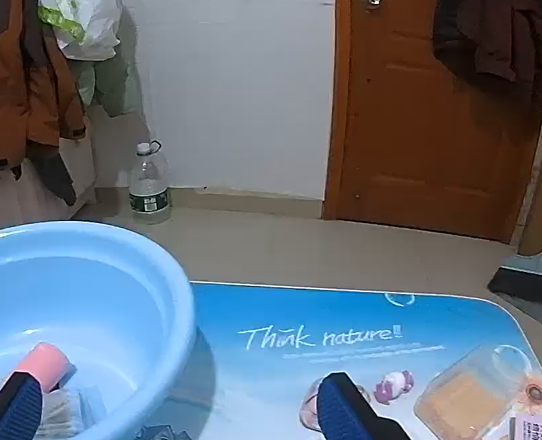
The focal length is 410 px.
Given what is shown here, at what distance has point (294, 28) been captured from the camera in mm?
1385

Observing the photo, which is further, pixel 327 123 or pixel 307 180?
pixel 307 180

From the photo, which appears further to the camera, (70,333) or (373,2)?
(373,2)

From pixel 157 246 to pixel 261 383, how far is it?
5.36 inches

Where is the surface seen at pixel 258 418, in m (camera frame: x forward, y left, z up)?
(0.278, 0.004, -0.145)

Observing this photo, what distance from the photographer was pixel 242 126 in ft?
5.204

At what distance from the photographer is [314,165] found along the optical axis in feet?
5.388

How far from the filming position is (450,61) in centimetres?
134.6

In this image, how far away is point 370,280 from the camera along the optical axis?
4.560 ft

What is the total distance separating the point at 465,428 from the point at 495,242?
1668 mm

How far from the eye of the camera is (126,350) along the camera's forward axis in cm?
30.1

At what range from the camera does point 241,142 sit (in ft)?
5.321

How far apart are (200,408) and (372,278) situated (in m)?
1.191

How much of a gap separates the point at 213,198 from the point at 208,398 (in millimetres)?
1464

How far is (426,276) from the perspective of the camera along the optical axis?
143.1 centimetres

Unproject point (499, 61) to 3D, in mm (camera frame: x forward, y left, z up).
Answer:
(1144, -785, 532)

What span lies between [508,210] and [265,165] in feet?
3.614

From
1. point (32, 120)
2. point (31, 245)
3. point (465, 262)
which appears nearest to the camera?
point (31, 245)

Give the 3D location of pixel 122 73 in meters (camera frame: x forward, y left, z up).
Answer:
(1.261, 0.476, 0.508)

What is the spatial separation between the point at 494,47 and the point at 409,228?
855 millimetres

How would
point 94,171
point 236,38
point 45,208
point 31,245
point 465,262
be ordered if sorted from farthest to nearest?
point 94,171 → point 465,262 → point 236,38 → point 45,208 → point 31,245

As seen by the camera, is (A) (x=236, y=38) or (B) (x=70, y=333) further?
(A) (x=236, y=38)

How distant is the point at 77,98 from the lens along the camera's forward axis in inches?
42.02
